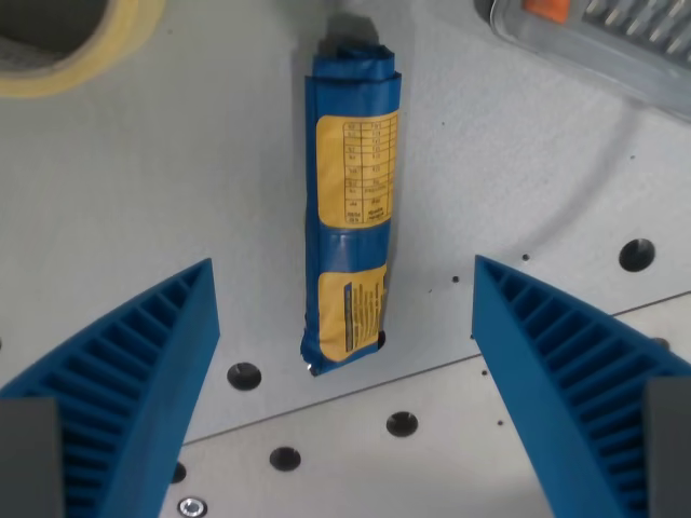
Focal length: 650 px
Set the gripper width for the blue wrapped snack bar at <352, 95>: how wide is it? 0.038 metres
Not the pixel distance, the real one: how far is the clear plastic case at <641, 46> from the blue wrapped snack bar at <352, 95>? 0.122 metres
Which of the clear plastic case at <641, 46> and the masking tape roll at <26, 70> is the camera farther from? The clear plastic case
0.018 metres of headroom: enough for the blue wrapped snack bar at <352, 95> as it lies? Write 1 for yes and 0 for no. 0
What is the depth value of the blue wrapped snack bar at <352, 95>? 0.256 metres
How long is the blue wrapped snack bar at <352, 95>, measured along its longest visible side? 0.146 metres
